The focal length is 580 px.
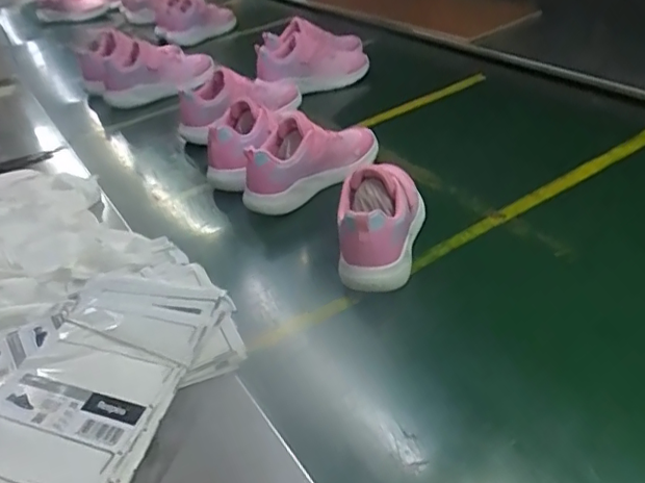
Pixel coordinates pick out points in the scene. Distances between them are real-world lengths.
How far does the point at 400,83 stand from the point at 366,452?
899 mm

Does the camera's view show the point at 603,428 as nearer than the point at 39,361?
Yes

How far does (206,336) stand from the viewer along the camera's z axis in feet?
1.764

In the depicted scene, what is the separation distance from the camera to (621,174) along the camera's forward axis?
2.490ft

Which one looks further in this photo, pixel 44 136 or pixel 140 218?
pixel 44 136

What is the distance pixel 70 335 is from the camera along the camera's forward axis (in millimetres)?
552

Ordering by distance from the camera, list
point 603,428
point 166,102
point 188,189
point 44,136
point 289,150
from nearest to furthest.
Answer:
point 603,428 < point 289,150 < point 188,189 < point 166,102 < point 44,136

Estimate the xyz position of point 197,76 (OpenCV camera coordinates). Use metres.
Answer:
(-0.254, -0.334, 1.184)

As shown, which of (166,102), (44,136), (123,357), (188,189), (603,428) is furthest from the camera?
(44,136)

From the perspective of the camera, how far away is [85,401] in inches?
18.99

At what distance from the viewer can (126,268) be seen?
631mm

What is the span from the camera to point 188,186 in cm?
89.8

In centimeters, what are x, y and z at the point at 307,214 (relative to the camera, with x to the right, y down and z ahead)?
(-2.1, -3.6, 79.5)

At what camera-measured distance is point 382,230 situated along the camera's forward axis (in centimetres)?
59.2

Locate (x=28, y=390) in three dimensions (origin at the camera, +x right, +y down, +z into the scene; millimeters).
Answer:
(-251, 127, 499)

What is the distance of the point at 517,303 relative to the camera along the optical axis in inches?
21.85

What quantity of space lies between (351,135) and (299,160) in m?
0.116

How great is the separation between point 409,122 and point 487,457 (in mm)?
687

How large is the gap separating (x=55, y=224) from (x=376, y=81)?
2.380ft

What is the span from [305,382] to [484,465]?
16.8cm

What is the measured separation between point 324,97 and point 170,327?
2.297 ft

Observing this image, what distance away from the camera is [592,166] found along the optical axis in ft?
2.614

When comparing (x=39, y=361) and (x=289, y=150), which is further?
(x=289, y=150)
